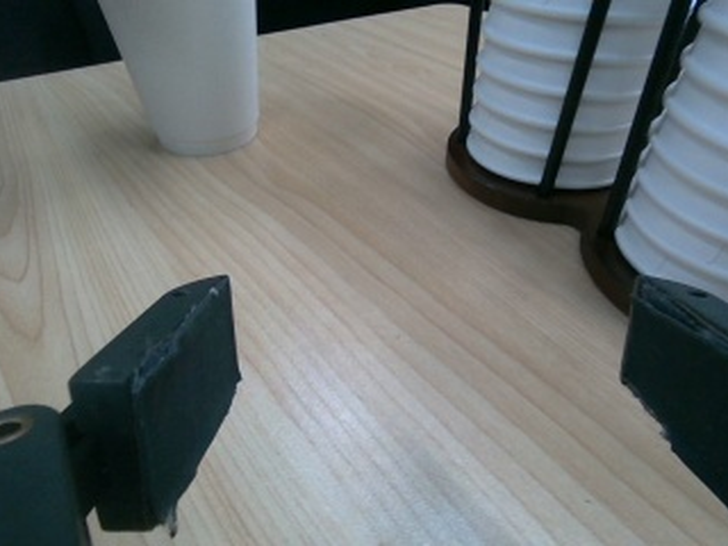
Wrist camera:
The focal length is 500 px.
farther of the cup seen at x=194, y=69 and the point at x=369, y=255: the cup seen at x=194, y=69
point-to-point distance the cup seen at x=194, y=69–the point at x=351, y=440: 20.5cm
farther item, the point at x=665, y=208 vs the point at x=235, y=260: the point at x=235, y=260
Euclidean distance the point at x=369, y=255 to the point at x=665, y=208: 11.6cm
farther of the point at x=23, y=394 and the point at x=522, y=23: the point at x=522, y=23
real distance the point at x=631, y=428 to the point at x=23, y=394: 19.7cm
